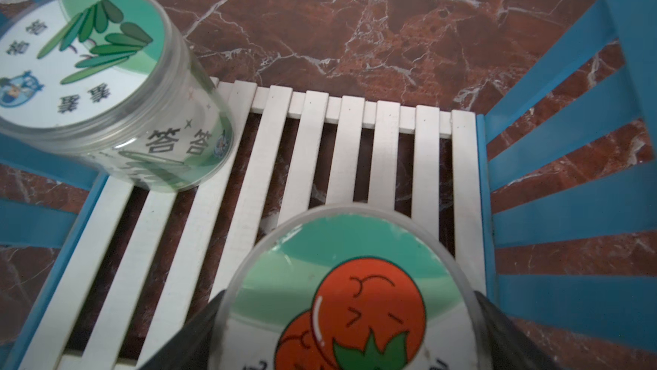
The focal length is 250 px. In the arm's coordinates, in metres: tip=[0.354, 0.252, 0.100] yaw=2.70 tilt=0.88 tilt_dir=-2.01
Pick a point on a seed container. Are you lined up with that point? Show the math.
Seed container: pixel (346, 279)
Going straight down, the gripper lands at: (349, 300)
Gap right in the image ≈ -0.001 m
Gap up in the image ≈ 0.007 m
Image right, in the arm's axes = (cos(yaw), sin(yaw)) = (cos(2.70), sin(2.70)) = (-0.904, 0.427)
Image up, in the arm's axes = (-sin(yaw), cos(yaw)) = (-0.427, -0.904)
Move = gap right * image right + gap up * image up = -0.001 * (-0.904, 0.427) + 0.007 * (-0.427, -0.904) = (-0.002, -0.007) m
New position = tip + move = (0.354, 0.252) + (-0.002, -0.007) = (0.352, 0.245) m
Distance to move = sqrt((-0.002)^2 + (-0.007)^2) = 0.007 m
Lined up (within 0.02 m)? 0.007 < 0.02, so yes
